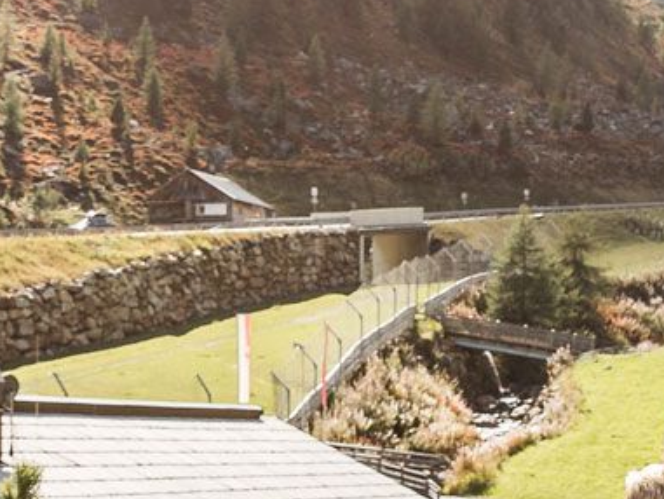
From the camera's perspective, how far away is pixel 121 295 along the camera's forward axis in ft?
174

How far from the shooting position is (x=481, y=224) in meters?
69.8

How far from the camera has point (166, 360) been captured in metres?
46.9

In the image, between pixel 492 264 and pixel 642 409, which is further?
pixel 492 264

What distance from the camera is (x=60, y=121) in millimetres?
80571

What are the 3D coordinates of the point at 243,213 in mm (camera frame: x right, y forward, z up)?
(-3634, 72205, 1665)

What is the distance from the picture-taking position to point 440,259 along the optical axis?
55197 mm

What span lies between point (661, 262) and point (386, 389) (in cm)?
1912

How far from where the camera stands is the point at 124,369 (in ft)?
153

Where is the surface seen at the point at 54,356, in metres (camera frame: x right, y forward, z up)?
(-7.95, 50.30, -3.19)

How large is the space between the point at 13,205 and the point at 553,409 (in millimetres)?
35902

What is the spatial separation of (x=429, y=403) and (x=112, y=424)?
1687 cm

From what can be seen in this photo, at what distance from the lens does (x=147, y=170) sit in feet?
260

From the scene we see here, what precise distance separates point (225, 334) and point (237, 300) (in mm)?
5581

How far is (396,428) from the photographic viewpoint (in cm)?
4200

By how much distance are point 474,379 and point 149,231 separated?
654 inches

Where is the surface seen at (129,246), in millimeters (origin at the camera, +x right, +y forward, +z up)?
(-6424, 55112, 151)

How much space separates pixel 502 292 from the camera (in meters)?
48.2

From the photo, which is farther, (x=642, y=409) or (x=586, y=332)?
(x=586, y=332)

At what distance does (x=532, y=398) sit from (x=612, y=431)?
7.82 m
